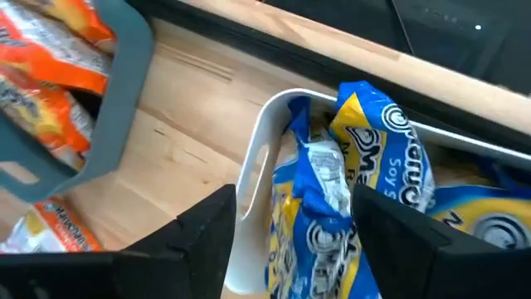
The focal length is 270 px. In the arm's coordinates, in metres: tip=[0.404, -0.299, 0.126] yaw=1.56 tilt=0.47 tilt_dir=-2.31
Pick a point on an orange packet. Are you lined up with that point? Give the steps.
Orange packet: at (39, 105)
Where the gripper would land: (305, 188)
Offset right in the picture: about -0.215 m
Offset up in the picture: about 0.048 m
Picture right, in the arm's axes = (cos(yaw), sin(yaw)) = (cos(1.56), sin(1.56)) = (0.011, 1.000)
Picture up, in the arm's axes = (-sin(yaw), cos(yaw)) = (-1.000, 0.011)
Move = offset right * picture right + offset up * picture up = -0.215 * (0.011, 1.000) + 0.048 * (-1.000, 0.011) = (-0.050, -0.214) m
Goal = tip + move = (0.404, -0.299) + (-0.050, -0.214) = (0.354, -0.513) m
Distance to move = sqrt((-0.050)^2 + (-0.214)^2) = 0.220 m
Lined up (within 0.02 m)? 0.220 >= 0.02, so no
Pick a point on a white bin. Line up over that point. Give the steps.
White bin: at (251, 245)
Where the gripper would land: (305, 188)
Offset right in the picture: about -0.053 m
Offset up in the picture: about -0.057 m
Picture right, in the arm's axes = (cos(yaw), sin(yaw)) = (cos(1.56), sin(1.56)) = (0.011, 1.000)
Picture up, in the arm's axes = (-sin(yaw), cos(yaw)) = (-1.000, 0.011)
Move = offset right * picture right + offset up * picture up = -0.053 * (0.011, 1.000) + (-0.057) * (-1.000, 0.011) = (0.056, -0.054) m
Goal = tip + move = (0.404, -0.299) + (0.056, -0.054) = (0.460, -0.353) m
Distance to move = sqrt(0.056^2 + (-0.054)^2) = 0.078 m
Lined up already (within 0.02 m)? 0.078 >= 0.02, so no
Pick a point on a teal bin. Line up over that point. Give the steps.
Teal bin: at (22, 150)
Where the gripper would land: (305, 188)
Offset right in the picture: about -0.326 m
Offset up in the picture: about 0.007 m
Picture right, in the arm's axes = (cos(yaw), sin(yaw)) = (cos(1.56), sin(1.56)) = (0.011, 1.000)
Picture up, in the arm's axes = (-sin(yaw), cos(yaw)) = (-1.000, 0.011)
Move = offset right * picture right + offset up * picture up = -0.326 * (0.011, 1.000) + 0.007 * (-1.000, 0.011) = (-0.011, -0.326) m
Goal = tip + move = (0.404, -0.299) + (-0.011, -0.326) = (0.393, -0.625) m
Distance to move = sqrt((-0.011)^2 + (-0.326)^2) = 0.326 m
Lined up already (within 0.02 m)? 0.326 >= 0.02, so no
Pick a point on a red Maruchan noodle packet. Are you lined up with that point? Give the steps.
Red Maruchan noodle packet: at (41, 48)
Where the gripper would land: (305, 188)
Offset right in the picture: about -0.185 m
Offset up in the picture: about 0.083 m
Picture right, in the arm's axes = (cos(yaw), sin(yaw)) = (cos(1.56), sin(1.56)) = (0.011, 1.000)
Picture up, in the arm's axes = (-sin(yaw), cos(yaw)) = (-1.000, 0.011)
Move = offset right * picture right + offset up * picture up = -0.185 * (0.011, 1.000) + 0.083 * (-1.000, 0.011) = (-0.085, -0.184) m
Goal = tip + move = (0.404, -0.299) + (-0.085, -0.184) = (0.319, -0.483) m
Distance to move = sqrt((-0.085)^2 + (-0.184)^2) = 0.203 m
Lined up (within 0.02 m)? 0.203 >= 0.02, so no
